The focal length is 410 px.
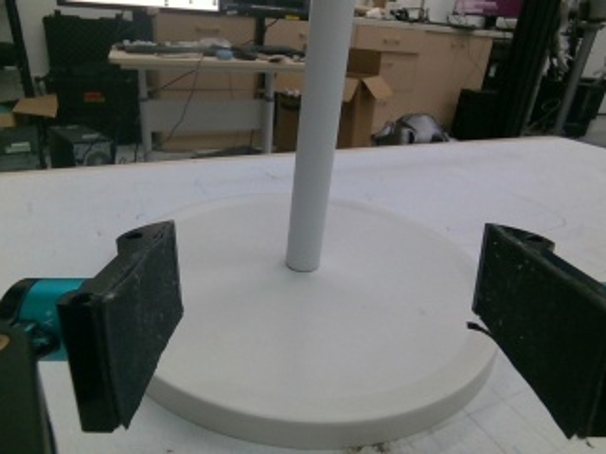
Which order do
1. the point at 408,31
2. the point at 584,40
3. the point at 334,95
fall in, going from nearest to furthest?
the point at 334,95 < the point at 408,31 < the point at 584,40

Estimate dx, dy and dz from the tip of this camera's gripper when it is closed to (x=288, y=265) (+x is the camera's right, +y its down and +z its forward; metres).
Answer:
(-0.014, 0.016, 0.116)

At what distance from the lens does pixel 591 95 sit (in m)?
3.773

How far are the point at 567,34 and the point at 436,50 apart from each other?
1.161m

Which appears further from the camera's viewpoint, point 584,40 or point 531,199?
point 584,40

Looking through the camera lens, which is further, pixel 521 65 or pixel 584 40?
pixel 584 40

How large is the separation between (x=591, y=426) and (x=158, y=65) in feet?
5.041

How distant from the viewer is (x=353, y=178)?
1.351 ft

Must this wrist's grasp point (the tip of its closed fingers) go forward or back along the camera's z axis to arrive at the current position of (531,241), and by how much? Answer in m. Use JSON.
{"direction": "back", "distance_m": 0.021}

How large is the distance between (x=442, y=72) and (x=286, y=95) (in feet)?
5.106

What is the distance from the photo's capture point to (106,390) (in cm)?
6.5

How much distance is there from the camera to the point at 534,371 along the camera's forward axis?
0.083 metres

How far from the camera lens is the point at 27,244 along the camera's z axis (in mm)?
249

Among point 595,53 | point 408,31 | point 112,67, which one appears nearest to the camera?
point 112,67

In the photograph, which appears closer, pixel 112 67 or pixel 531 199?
pixel 531 199

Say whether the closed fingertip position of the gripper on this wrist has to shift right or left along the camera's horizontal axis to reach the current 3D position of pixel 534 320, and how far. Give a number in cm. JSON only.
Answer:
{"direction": "right", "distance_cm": 4.0}

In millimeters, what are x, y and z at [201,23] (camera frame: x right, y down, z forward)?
(-543, -1090, 2159)

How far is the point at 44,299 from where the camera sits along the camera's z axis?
0.073m

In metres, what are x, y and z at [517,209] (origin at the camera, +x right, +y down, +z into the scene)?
(0.192, -0.016, 0.373)

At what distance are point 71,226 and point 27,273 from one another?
0.197 ft

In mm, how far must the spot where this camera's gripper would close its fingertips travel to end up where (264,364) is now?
73

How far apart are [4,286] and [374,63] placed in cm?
257.6

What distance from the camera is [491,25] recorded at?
11.582 feet

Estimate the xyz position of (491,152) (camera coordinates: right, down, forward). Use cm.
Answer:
(25.0, -9.9, 55.2)

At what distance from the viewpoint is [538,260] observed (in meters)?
0.083

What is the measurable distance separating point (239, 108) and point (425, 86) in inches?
71.31

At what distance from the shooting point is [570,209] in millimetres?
384
